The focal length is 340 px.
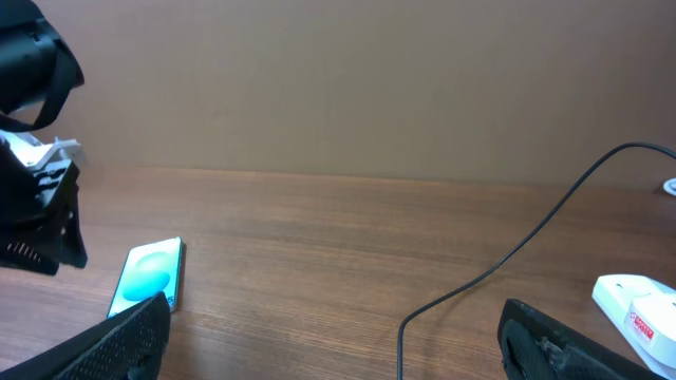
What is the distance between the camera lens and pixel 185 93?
2.221 feet

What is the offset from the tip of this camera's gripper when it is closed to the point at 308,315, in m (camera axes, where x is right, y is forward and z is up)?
(-0.026, 0.247, -0.091)

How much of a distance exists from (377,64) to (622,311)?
44.1 centimetres

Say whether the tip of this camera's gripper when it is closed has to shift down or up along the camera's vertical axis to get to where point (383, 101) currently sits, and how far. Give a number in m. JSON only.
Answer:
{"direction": "up", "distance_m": 0.182}

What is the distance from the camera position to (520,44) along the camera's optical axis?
48.8cm

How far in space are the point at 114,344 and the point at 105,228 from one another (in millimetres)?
559

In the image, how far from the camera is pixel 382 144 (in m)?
0.612

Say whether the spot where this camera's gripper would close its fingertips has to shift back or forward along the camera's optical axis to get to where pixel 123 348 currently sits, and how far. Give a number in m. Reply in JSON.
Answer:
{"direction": "back", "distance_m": 0.020}

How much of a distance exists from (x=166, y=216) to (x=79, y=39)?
1.465 feet

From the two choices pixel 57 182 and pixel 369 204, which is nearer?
pixel 57 182

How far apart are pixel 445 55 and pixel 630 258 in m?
0.355

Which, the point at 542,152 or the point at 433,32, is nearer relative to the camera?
the point at 433,32

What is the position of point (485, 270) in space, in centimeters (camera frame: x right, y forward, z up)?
(16.9, 38.4, -9.2)

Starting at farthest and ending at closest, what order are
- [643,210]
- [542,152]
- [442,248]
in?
[542,152], [643,210], [442,248]

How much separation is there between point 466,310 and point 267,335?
193 mm

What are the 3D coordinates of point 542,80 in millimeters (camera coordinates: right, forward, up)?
(306, 500, 160)

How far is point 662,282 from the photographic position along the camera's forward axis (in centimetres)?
34.8

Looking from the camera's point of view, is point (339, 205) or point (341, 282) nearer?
point (341, 282)

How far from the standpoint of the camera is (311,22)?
0.553 metres

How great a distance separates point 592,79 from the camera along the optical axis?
482 millimetres

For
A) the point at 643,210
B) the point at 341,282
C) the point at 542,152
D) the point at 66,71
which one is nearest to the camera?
the point at 66,71

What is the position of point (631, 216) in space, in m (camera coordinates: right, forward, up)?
(0.402, 0.460, -0.038)

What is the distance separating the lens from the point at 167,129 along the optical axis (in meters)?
0.729

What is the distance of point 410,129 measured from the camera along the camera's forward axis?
587 millimetres

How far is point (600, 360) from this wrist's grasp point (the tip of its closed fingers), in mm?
59

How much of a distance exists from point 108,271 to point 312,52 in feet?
1.447

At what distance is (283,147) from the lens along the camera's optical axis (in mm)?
670
